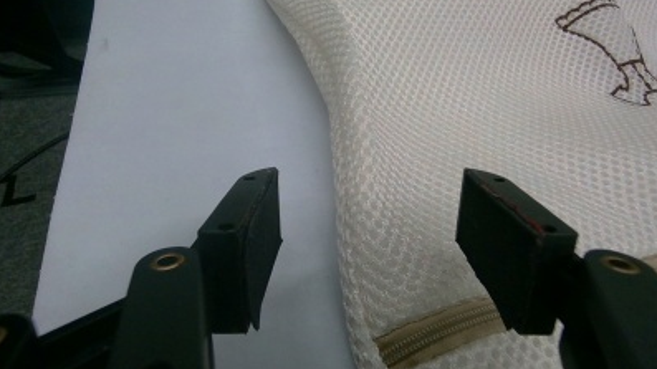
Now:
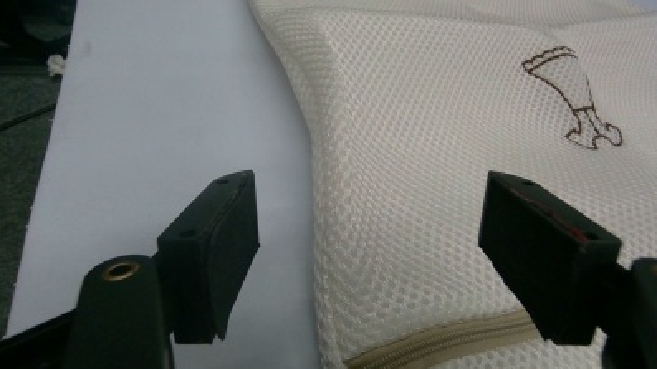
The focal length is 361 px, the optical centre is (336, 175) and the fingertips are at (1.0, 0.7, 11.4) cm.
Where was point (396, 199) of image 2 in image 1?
[423, 168]
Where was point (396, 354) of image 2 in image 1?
[430, 330]
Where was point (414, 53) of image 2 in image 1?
[434, 18]
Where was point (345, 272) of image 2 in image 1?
[369, 243]
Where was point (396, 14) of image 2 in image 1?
out of view
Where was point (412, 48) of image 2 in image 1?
[432, 13]
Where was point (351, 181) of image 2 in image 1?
[372, 149]
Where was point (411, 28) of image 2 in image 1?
out of view
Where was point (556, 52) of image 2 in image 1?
[594, 3]
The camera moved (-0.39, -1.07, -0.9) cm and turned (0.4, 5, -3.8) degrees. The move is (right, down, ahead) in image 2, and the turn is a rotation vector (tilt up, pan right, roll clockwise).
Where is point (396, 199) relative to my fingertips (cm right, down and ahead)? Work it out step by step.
Same point in image 1: (423, 168)
Lens distortion: small
Corrected for the turn = (423, 168) rotated by (-0.4, -5, 3.8) degrees = (390, 175)
Parallax in y = 175 - 199 = -24 px
Pixels from centre = 175 - 175 = 0 px
Depth = (focal length × move down - pixels from centre × move ahead) / parallax = (361 × (-1.07) - 0 × (-0.9)) / (-24) = (-386.27 - 0) / (-24) = -386.27 / (-24) = 16.1 cm
Right of the camera = (x - centre x) × depth / focal length = (396 - 336) × 16.1 / 361 = 2.7 cm
Down from the camera = (y - centre y) × depth / focal length = (199 - 175) × 16.1 / 361 = 1.1 cm
Offset = (right, down, depth) - fingertips = (2.7, 1.1, 16.1) - (1.0, 0.7, 11.4) = (1.7, 0.4, 4.7) cm
Between the fingers? no
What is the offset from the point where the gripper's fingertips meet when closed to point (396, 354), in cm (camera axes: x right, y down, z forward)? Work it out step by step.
Same point in image 1: (430, 330)
Lens distortion: small
Corrected for the turn = (430, 330) rotated by (-0.4, -5, 3.8) degrees = (387, 335)
Parallax in y = 335 - 354 = -19 px
Pixels from centre = 335 - 175 = 160 px
Depth = (focal length × move down - pixels from centre × move ahead) / parallax = (361 × (-1.07) - 160 × (-0.9)) / (-19) = (-386.27 - (-144)) / (-19) = -242.27 / (-19) = 12.8 cm
Right of the camera = (x - centre x) × depth / focal length = (396 - 336) × 12.8 / 361 = 2.1 cm
Down from the camera = (y - centre y) × depth / focal length = (354 - 175) × 12.8 / 361 = 6.3 cm
Offset = (right, down, depth) - fingertips = (2.1, 6.3, 12.8) - (1.0, 0.7, 11.4) = (1.1, 5.6, 1.4) cm
Between the fingers? no
